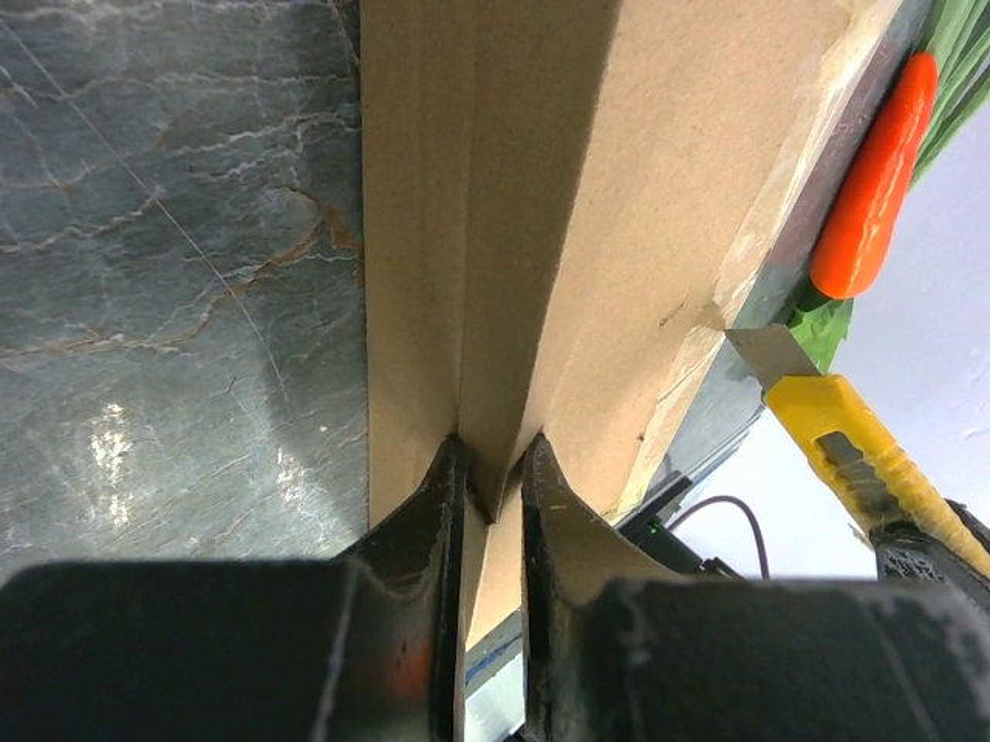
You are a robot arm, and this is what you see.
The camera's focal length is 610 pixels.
Question: Gust hitting the carrot on its centre-facing side: would it move right or left in the photo?
Answer: right

Question: Taking rightward in the camera view as positive, is the sideways position of the carrot minus that of the gripper negative or positive?
Answer: positive

